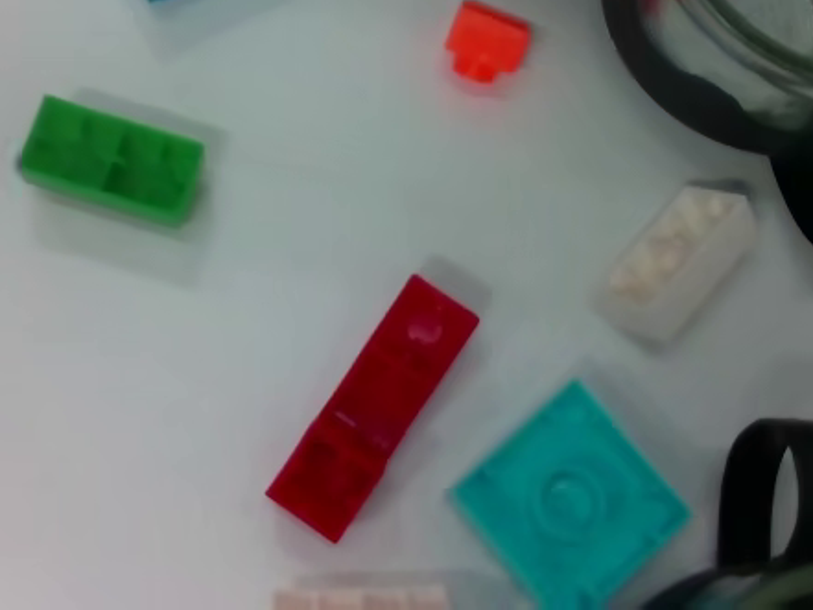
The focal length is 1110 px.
Packing a shelf left to right in the order shown in the photo, does the teal block at (570, 492) go in after or before the red block at (377, 406)? -> after
Sorting the teal block at (570, 492) and the red block at (377, 406) by pixel x in ascending order, which comes first, the red block at (377, 406) or the teal block at (570, 492)? -> the red block
